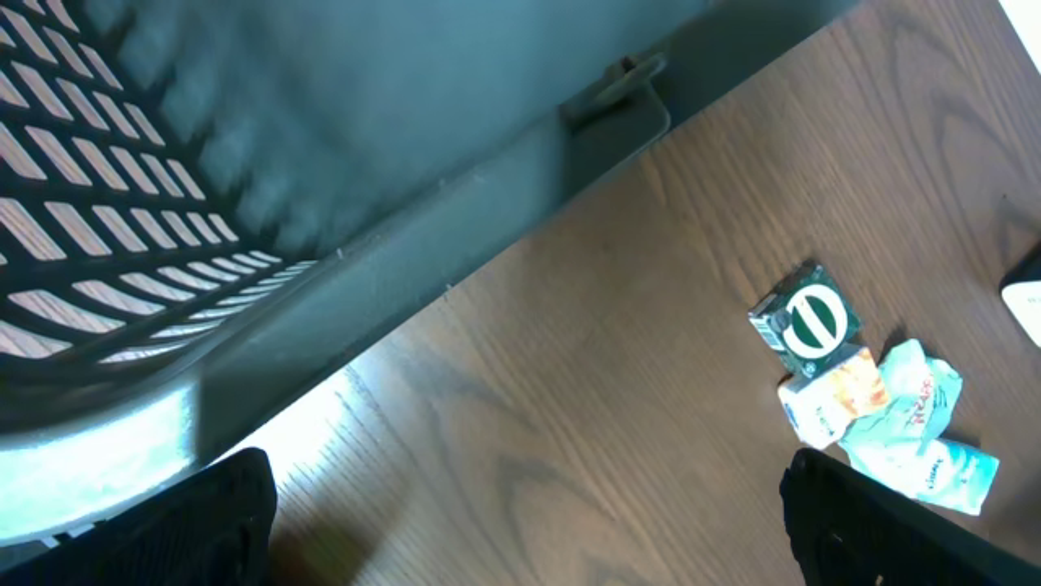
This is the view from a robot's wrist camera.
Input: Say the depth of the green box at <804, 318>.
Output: 0.398 meters
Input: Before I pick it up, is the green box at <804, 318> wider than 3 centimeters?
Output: yes
